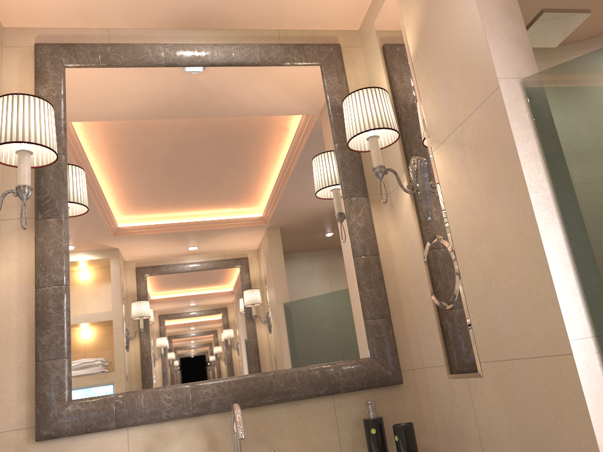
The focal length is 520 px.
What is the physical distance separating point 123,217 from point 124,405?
23.2 inches

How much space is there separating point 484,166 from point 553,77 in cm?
375

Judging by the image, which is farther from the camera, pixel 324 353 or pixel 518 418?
pixel 324 353

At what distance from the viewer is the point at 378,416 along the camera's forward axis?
1.65 metres

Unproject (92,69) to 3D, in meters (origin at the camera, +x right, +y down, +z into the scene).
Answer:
(-0.74, -0.56, 1.85)

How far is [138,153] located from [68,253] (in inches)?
16.0

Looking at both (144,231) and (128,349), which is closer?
(128,349)

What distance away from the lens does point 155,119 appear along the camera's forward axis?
1.84 m

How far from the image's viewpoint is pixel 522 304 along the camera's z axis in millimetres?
1249

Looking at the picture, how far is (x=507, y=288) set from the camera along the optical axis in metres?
1.30

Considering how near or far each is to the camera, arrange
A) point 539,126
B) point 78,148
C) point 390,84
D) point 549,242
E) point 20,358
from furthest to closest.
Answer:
point 539,126 → point 390,84 → point 78,148 → point 20,358 → point 549,242

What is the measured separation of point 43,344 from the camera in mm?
1546

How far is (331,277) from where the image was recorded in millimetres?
1800

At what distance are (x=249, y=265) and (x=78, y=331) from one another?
1.86ft

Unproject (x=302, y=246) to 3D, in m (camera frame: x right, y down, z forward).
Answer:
(0.01, 0.07, 1.81)

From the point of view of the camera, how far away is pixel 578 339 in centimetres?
111

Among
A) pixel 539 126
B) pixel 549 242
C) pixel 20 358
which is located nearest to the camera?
pixel 549 242

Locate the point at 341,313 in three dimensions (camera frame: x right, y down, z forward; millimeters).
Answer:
(135, 298, 1770)

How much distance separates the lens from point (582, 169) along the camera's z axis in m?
4.29

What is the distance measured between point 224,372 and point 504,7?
1.31m

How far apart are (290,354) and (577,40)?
2020mm

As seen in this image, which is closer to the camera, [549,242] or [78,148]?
[549,242]

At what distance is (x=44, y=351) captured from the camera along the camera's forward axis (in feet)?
5.05
